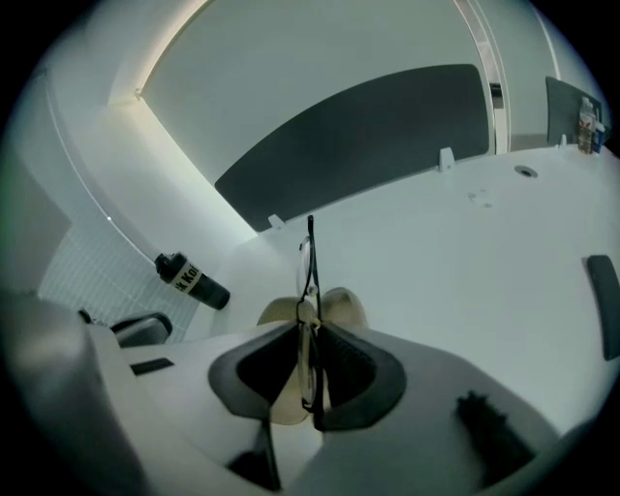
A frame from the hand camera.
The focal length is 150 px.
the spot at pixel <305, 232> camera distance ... 15.8 inches.
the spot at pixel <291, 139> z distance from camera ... 11.7 inches.
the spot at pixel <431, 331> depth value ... 4.9 inches.
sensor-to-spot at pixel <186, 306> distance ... 18.0 inches.
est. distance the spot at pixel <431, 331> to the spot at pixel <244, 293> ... 15.5 inches.
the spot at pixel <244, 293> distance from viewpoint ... 14.2 inches.
